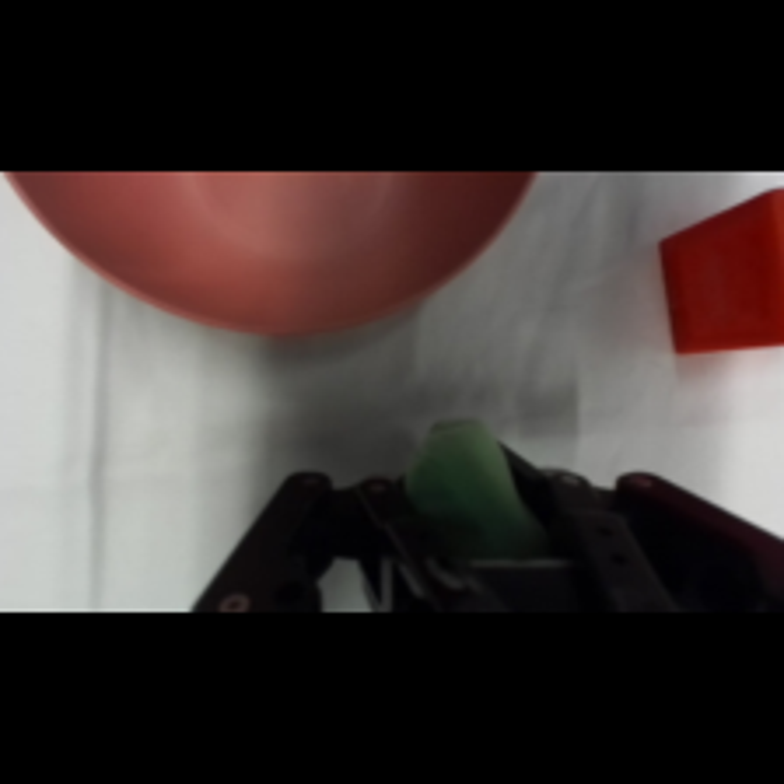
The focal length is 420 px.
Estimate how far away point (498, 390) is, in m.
0.192
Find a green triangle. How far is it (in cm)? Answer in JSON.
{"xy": [460, 481], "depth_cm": 11.6}
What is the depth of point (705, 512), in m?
0.105
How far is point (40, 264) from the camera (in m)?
0.175
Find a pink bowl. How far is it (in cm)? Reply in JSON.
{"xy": [264, 246], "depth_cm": 18.0}
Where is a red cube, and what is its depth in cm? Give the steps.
Position in the image: (726, 271)
Opposite edges: (722, 215), (722, 348)
Span in the image = 348 − 215 = 133 px
Actual span ≈ 5.2 cm
Distance = focal length × actual span / span in the image = 420 × 5.2 / 133 = 16.4 cm
